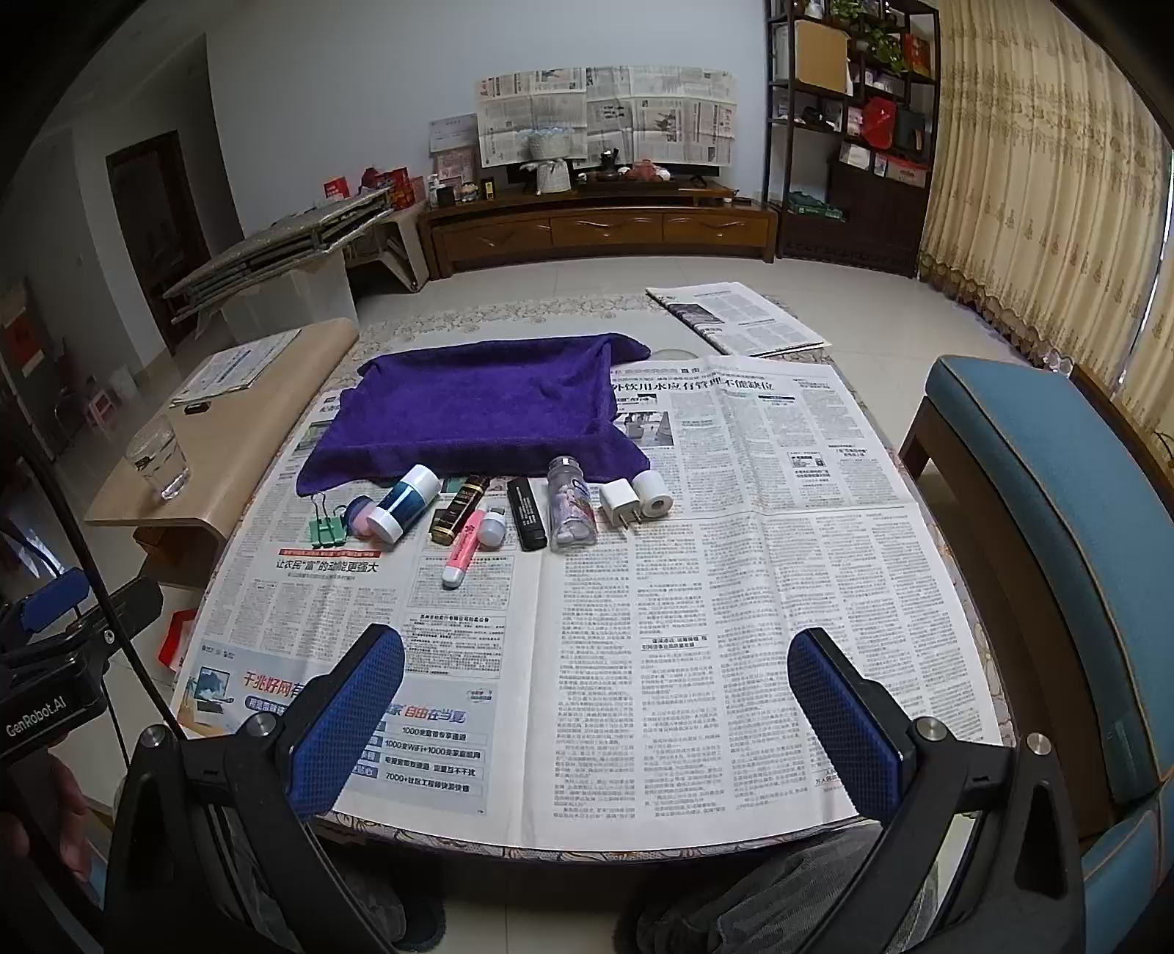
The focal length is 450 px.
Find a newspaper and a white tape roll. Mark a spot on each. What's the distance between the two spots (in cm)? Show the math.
Newspaper: pixel (601, 697), depth ≈ 29.2 cm
White tape roll: pixel (654, 494), depth ≈ 38.4 cm
Offset across the image ≈ 14.8 cm
Depth offset = 38.4 - 29.2 = 9.2 cm
Distance = √(offset across the image² + depth offset²) = √(14.8² + 9.2²) = 17.4 cm
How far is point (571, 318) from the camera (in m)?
0.682
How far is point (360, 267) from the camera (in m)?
2.025
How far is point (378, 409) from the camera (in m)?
0.537
